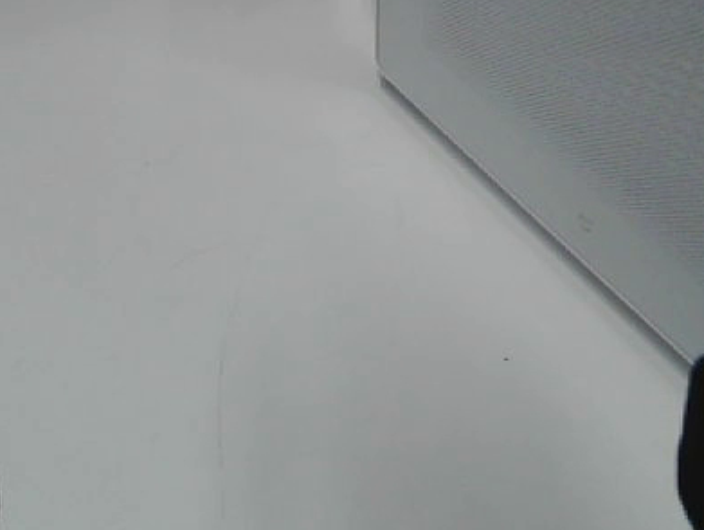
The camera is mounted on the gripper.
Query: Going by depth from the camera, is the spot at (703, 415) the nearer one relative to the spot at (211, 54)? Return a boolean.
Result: true
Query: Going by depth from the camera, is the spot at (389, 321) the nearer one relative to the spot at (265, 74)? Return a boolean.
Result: true
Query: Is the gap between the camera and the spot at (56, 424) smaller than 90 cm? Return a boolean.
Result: true
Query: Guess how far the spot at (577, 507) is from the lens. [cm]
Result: approximately 38.1 cm
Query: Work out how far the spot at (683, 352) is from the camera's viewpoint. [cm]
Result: approximately 41.4 cm
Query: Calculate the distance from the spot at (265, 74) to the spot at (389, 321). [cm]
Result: approximately 20.4 cm
